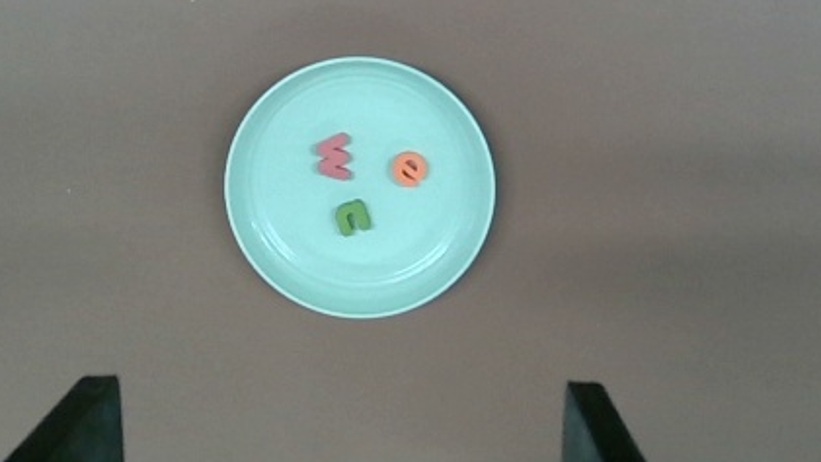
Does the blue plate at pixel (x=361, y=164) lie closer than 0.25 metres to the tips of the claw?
no

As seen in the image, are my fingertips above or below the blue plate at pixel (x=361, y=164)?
below

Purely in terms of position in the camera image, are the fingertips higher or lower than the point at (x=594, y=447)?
higher

